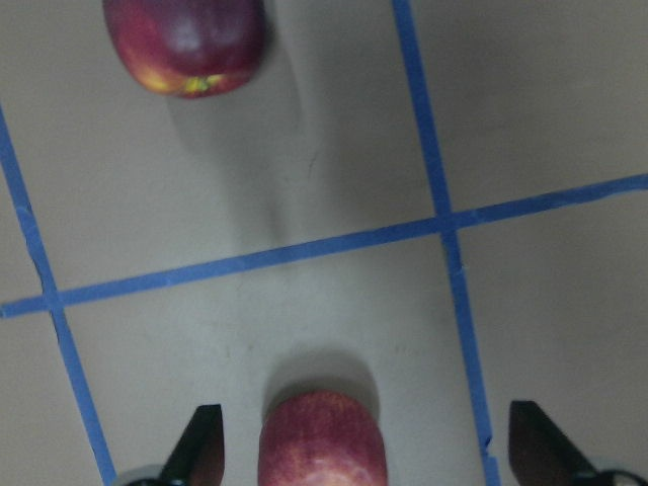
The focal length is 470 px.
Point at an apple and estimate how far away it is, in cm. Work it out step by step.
Pixel: (320, 439)
Opposite edges: (260, 437), (382, 437)
Size in pixels = 382 - 260 = 122 px
Physical size ≈ 7.0 cm
Depth = focal length × physical size / size in pixels = 470 × 7.0 / 122 = 27.0 cm
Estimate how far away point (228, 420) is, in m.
0.29
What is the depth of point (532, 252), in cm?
28.2
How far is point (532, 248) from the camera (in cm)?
28.2
